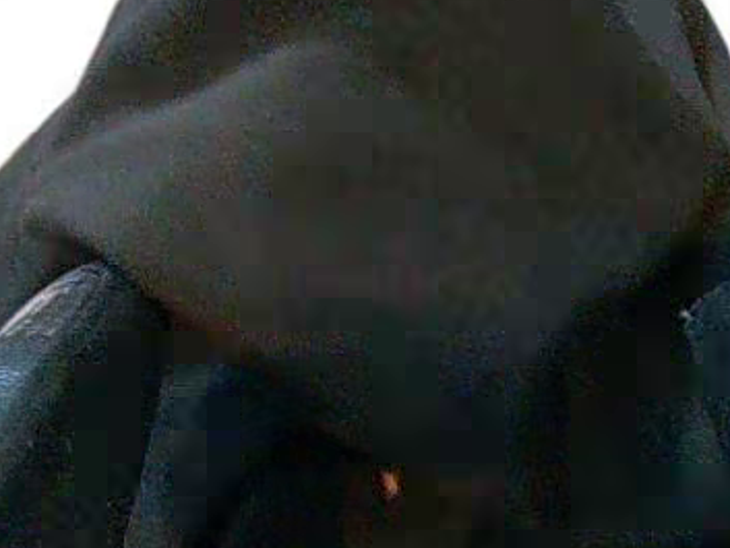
- From the camera, how far is the spot at pixel [309, 354]?
- About 9.4 cm.
- Nearer to camera: the spot at pixel [621, 331], or the spot at pixel [472, 542]?
- The spot at pixel [621, 331].
- From the camera, how far is the spot at pixel [671, 220]?
- About 9.9 cm.
- distance from camera to the spot at pixel [63, 371]?
- About 7.4 cm.
- From where this photo was taken, how far away is the spot at pixel [468, 280]?
- About 9.7 cm.
- how far between the spot at pixel [472, 542] and the spot at pixel [63, 371]
- About 7.2 cm.
